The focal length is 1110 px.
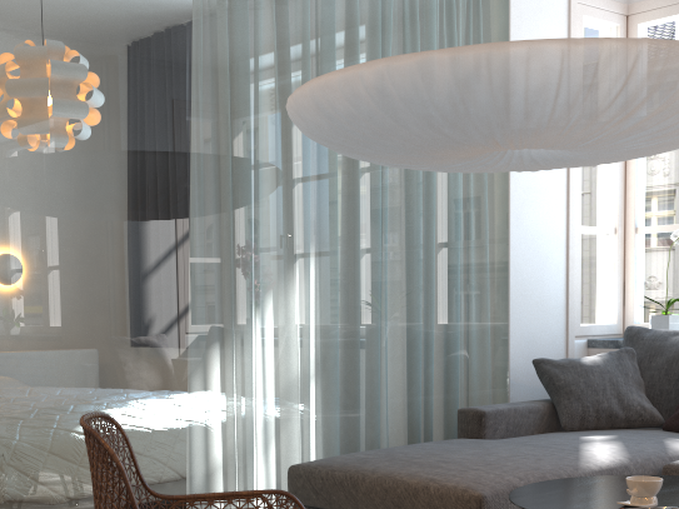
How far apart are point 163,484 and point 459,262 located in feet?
6.04

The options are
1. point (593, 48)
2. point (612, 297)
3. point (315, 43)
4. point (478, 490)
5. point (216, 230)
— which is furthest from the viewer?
point (612, 297)

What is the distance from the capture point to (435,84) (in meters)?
2.98

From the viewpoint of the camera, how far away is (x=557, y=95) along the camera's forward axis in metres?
2.96

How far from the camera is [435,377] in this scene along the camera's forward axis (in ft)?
16.4

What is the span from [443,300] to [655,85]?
2193 mm

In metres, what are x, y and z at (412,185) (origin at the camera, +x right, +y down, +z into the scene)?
(0.31, -0.29, 4.93)

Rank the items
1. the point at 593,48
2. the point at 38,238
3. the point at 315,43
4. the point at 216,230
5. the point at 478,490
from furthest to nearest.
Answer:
the point at 315,43
the point at 216,230
the point at 38,238
the point at 478,490
the point at 593,48

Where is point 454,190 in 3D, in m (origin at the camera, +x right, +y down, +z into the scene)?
(0.52, -0.28, 5.11)

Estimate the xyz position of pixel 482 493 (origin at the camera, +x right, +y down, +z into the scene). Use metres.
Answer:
(0.45, 0.75, 3.45)

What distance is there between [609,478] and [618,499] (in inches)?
14.5

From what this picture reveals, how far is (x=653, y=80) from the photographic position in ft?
9.67

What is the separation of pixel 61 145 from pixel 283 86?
1024mm

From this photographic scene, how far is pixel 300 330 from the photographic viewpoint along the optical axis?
4460 mm

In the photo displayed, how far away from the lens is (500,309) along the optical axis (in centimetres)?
531

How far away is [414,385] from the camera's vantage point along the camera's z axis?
16.1 ft

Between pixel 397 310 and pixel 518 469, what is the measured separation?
4.12 ft

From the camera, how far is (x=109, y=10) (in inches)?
155

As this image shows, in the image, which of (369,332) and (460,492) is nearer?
(460,492)

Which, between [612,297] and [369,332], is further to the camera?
[612,297]

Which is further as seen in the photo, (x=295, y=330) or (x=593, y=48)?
(x=295, y=330)

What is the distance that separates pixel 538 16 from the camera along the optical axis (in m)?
5.56

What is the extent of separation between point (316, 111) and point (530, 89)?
667 millimetres
